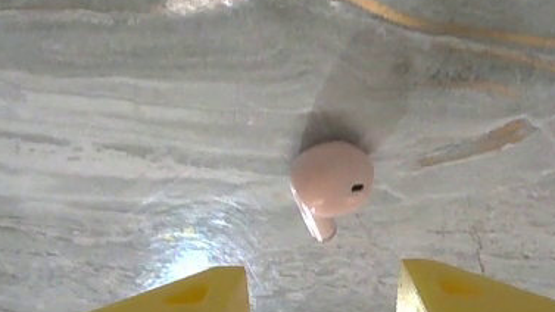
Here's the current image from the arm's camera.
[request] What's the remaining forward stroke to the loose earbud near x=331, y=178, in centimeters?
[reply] 2.5cm
